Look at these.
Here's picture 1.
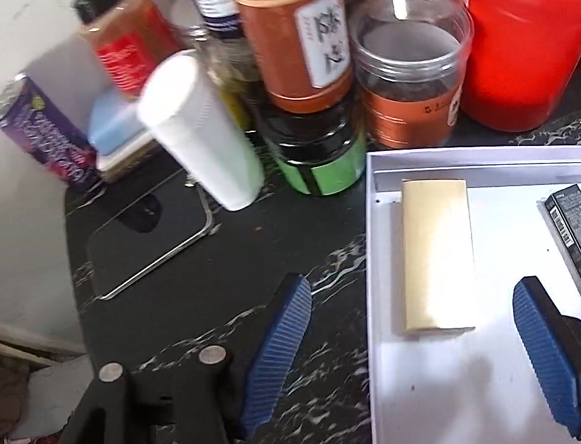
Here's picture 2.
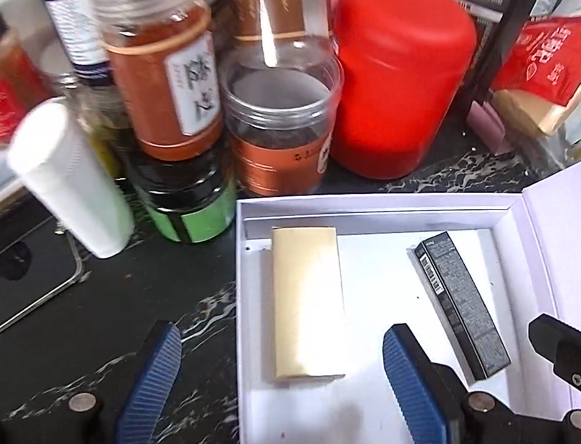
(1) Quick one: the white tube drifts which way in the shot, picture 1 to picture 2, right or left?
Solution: Left.
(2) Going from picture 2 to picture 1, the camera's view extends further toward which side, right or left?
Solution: Left.
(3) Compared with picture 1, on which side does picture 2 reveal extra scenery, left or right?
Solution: Right.
